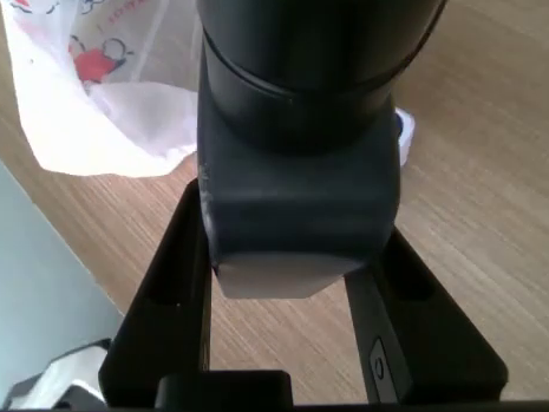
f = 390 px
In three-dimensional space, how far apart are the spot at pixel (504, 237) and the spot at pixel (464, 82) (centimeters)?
10.6 cm
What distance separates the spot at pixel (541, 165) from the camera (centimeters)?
24.7 cm
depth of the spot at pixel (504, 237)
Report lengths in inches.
9.5 in
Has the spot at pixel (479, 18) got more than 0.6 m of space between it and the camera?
no
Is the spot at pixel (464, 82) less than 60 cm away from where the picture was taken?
yes
